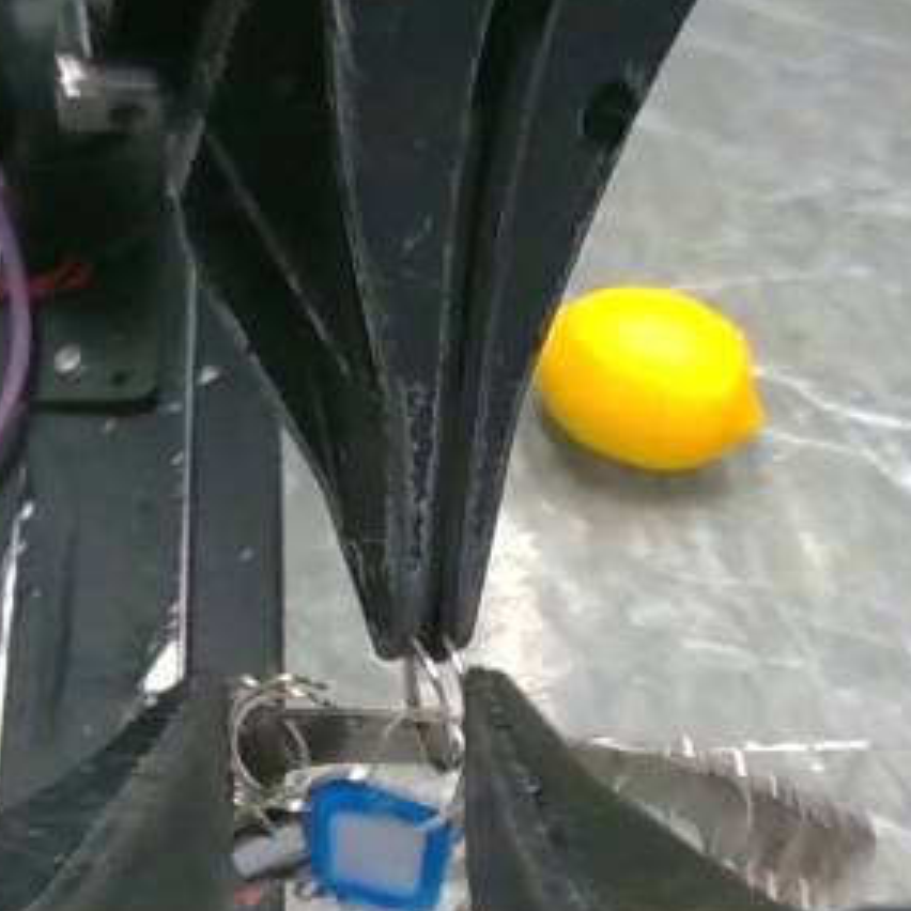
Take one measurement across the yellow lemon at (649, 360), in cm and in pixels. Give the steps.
Real size ≈ 7.0 cm
Endpoints: (649, 287), (649, 469)
Size in pixels = 469 − 287 = 182 px
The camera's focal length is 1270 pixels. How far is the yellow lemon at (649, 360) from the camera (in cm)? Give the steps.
Distance from the camera = focal length × real size / size in pixels = 1270 × 7.0 / 182 = 48.8 cm
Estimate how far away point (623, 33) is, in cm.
14.6
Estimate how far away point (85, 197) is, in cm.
50.5
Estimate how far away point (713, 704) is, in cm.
46.7
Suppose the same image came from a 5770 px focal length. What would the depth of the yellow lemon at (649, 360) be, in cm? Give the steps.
Distance from the camera = focal length × real size / size in pixels = 5770 × 7.0 / 182 = 221.9 cm
